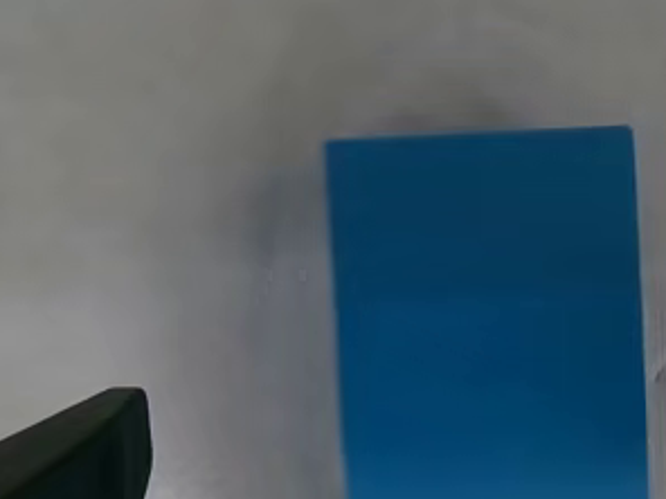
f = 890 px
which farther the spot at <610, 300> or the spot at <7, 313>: the spot at <7, 313>
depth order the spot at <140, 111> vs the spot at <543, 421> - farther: the spot at <140, 111>
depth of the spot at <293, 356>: 14.6 cm
